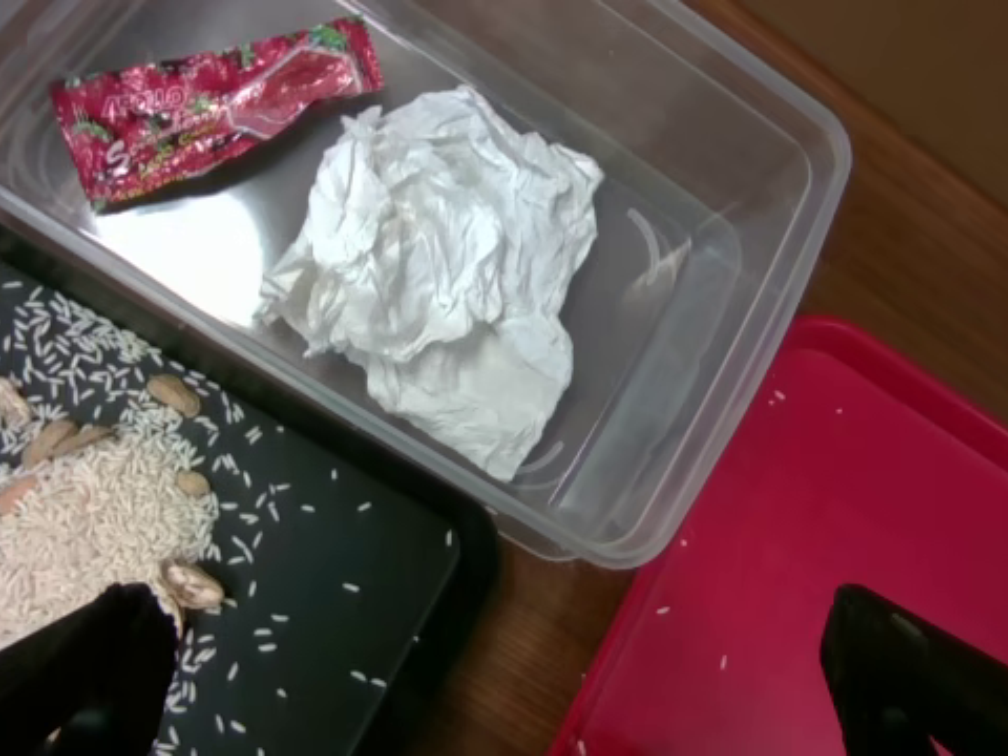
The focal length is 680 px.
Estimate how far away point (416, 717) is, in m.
0.277
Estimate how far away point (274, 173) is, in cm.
30.6
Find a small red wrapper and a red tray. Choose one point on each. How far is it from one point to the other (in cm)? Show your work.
Small red wrapper: at (158, 118), depth ≈ 28.8 cm
Red tray: at (872, 490), depth ≈ 34.0 cm
Difference across the image ≈ 37.2 cm
Depth difference = 34.0 - 28.8 = 5.2 cm
Distance = sqrt(difference across the image^2 + depth difference^2) = sqrt(37.2^2 + 5.2^2) = 37.6 cm
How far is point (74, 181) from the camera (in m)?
0.287
